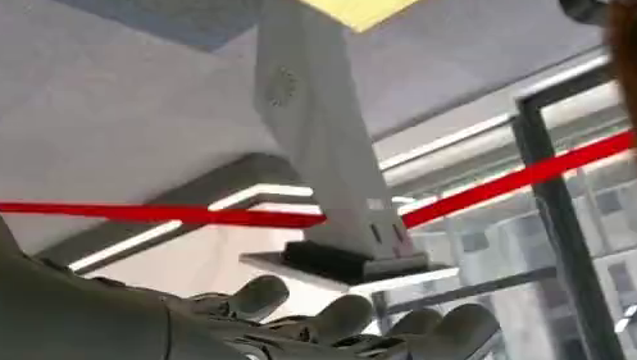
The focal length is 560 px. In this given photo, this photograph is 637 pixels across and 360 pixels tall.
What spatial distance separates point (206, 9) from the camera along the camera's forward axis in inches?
72.90

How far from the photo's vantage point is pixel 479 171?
380.6 cm

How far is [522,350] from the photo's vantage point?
335.1cm

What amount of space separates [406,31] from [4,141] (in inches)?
71.28

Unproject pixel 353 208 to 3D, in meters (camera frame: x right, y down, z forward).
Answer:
(0.078, 0.062, 1.227)

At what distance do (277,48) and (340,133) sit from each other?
274 mm

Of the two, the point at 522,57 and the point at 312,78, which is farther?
the point at 522,57

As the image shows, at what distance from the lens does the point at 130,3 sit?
174.7cm

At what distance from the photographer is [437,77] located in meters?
2.866

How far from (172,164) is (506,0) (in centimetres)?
197.8

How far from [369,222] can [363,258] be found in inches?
4.03

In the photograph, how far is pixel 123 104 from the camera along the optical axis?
237.6 centimetres

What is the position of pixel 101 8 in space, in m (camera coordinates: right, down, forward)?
(-0.671, -0.534, 1.736)

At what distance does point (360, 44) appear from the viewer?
2363 millimetres

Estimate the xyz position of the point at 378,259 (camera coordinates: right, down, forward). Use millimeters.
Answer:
(131, 171, 1195)

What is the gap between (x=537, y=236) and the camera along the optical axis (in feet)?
11.064

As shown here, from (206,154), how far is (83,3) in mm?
1512

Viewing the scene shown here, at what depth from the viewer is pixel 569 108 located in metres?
3.253

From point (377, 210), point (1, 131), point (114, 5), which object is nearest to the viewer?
point (377, 210)

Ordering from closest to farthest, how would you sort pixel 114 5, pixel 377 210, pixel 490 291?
pixel 377 210, pixel 114 5, pixel 490 291

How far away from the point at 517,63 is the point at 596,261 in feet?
4.049

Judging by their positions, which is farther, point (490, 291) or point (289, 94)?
point (490, 291)
